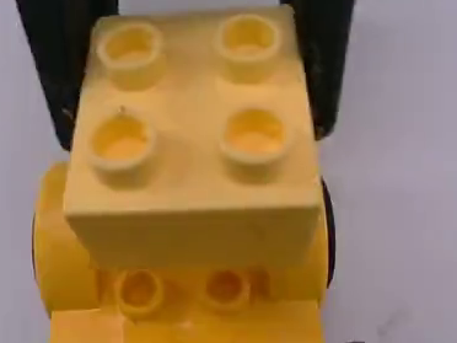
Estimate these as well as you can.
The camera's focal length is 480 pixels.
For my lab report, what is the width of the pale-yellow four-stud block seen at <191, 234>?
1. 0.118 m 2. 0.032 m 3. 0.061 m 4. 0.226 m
2.
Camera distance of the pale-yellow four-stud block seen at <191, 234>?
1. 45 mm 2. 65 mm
2.
